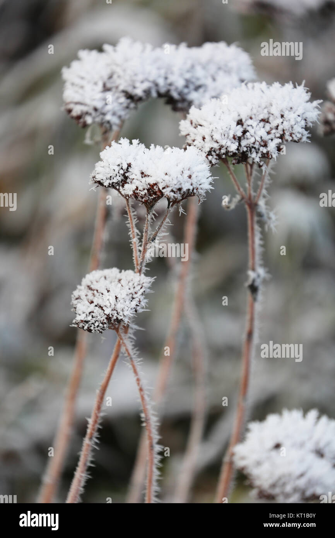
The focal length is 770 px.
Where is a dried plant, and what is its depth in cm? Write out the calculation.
Position in the image: (251, 147)
Opposite edges: (225, 499), (257, 82)
Size in pixels = √((257 − 225)² + (499 − 82)²) = 418 px
Physical size ≈ 15.5 cm
Distance = focal length × physical size / size in pixels = 770 × 15.5 / 418 = 28.6 cm
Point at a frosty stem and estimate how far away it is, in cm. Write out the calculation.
Position in the image: (77, 362)
Opposite edges: (48, 502), (120, 128)
Size in pixels = √((120 − 48)² + (502 − 128)²) = 381 px
Physical size ≈ 18.7 cm
Distance = focal length × physical size / size in pixels = 770 × 18.7 / 381 = 37.8 cm
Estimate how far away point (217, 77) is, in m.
0.33
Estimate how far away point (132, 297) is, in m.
0.27
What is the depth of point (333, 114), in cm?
34.7
